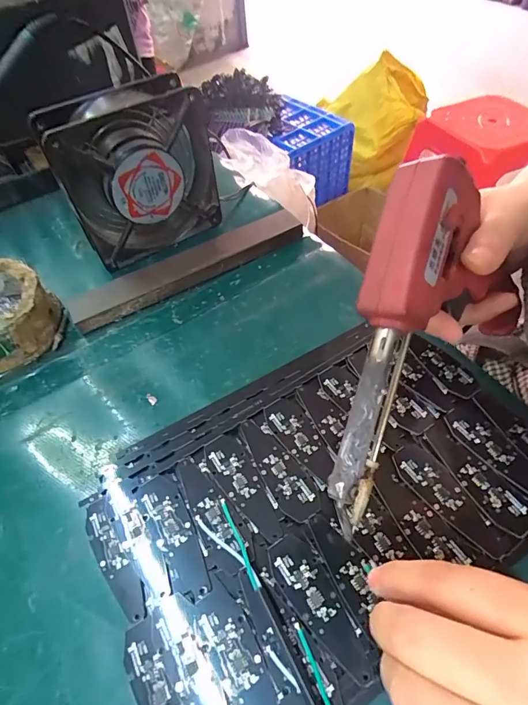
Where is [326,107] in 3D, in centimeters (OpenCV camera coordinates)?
(21.1, -82.8, 133.7)

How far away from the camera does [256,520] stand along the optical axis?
214mm

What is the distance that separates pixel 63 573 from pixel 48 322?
17.6 centimetres

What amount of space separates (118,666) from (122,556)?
47 millimetres

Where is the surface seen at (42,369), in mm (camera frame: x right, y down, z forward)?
(-165, 13, 295)

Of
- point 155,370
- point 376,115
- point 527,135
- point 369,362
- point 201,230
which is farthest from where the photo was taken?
point 376,115

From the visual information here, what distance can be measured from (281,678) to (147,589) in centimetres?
7.5

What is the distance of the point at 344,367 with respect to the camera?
270 mm

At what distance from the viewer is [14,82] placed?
454 millimetres

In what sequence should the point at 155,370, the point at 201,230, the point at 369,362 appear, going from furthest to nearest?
the point at 201,230
the point at 155,370
the point at 369,362

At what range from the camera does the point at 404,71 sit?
1363 mm

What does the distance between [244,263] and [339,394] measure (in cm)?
15.5

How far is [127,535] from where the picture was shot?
21.6 centimetres

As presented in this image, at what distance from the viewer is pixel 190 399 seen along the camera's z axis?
0.905ft

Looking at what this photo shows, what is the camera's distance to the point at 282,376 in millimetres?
279

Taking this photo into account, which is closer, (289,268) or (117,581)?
(117,581)

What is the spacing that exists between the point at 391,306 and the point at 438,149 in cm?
111.6

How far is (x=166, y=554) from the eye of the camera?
208 millimetres

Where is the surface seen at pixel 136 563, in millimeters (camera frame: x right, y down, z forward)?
(-67, 111, 209)

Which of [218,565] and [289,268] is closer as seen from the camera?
[218,565]

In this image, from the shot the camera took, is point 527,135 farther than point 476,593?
Yes

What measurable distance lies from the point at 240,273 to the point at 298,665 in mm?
269

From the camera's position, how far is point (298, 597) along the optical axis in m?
0.192
